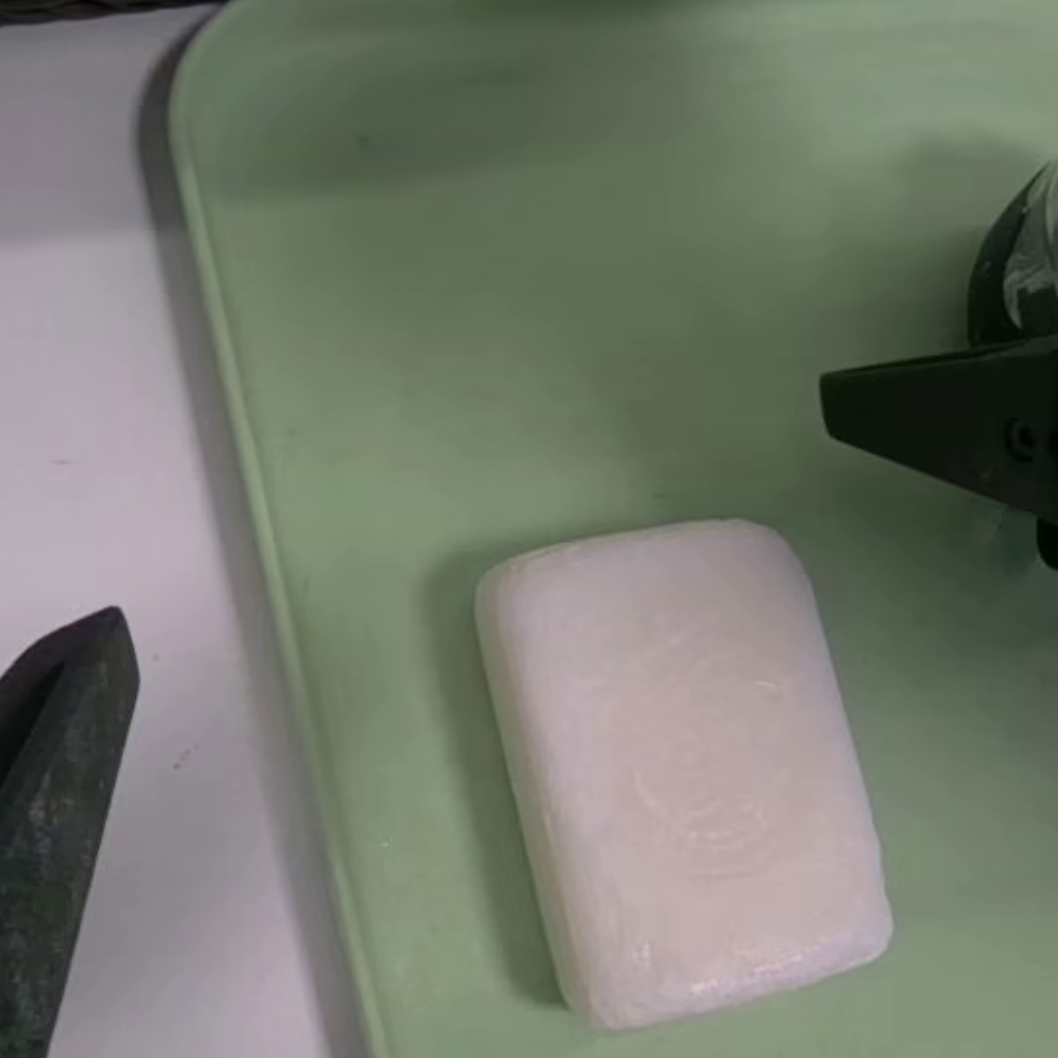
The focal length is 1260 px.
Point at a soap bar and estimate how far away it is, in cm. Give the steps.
Location: (697, 822)
Endpoints: (624, 533), (741, 1003)
Span in the image = sqrt((741 - 624)^2 + (1003 - 533)^2) = 484 px
Physical span ≈ 8.5 cm
Depth = focal length * physical span / span in the image = 1260 * 8.5 / 484 = 22.1 cm
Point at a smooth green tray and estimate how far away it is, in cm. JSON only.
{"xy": [602, 202], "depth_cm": 27.0}
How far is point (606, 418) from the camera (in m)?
0.260
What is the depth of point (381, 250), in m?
0.258
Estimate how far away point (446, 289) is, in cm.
25.9
